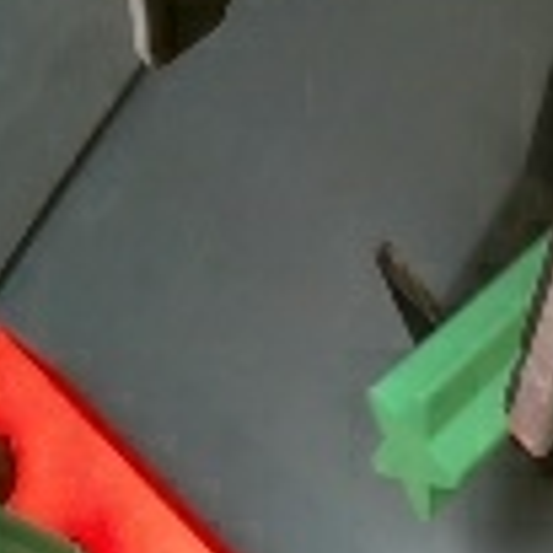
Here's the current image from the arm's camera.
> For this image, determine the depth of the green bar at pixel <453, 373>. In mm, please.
247 millimeters
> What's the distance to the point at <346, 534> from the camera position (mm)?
357 millimeters
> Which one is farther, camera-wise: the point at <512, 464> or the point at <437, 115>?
the point at <437, 115>
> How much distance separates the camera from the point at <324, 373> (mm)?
384 millimeters
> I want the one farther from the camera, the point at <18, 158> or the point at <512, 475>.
the point at <18, 158>
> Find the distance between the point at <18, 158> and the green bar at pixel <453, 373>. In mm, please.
297 millimeters
